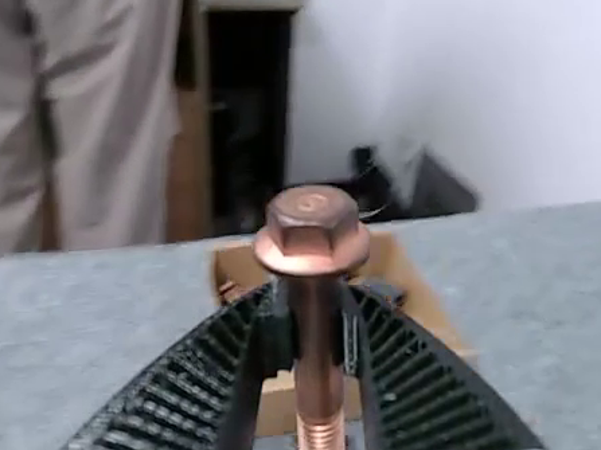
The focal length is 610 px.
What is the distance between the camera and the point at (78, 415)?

Its depth is about 0.440 meters.

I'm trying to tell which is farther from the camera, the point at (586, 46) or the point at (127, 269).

The point at (586, 46) is more distant.

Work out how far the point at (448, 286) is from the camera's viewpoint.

Close to 0.539 meters.

